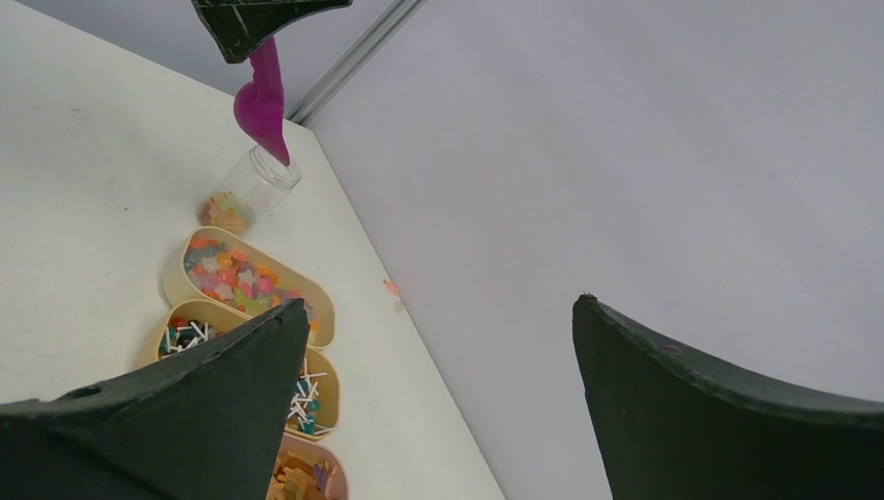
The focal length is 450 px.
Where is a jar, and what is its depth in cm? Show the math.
Pixel: (259, 181)
Endpoints: (227, 173), (268, 211)
Span in the image = sqrt((268 - 227)**2 + (211 - 173)**2) = 56 px
Actual span ~ 6.1 cm
Depth = focal length * actual span / span in the image = 450 * 6.1 / 56 = 49.0 cm
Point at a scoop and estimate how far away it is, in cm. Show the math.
Pixel: (259, 101)
Endpoints: (234, 104), (284, 100)
Span in the image = sqrt((284 - 234)**2 + (104 - 100)**2) = 50 px
Actual span ~ 4.8 cm
Depth = focal length * actual span / span in the image = 450 * 4.8 / 50 = 43.2 cm
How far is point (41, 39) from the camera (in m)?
0.51
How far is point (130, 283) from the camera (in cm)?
41.8
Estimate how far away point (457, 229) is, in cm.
76.8
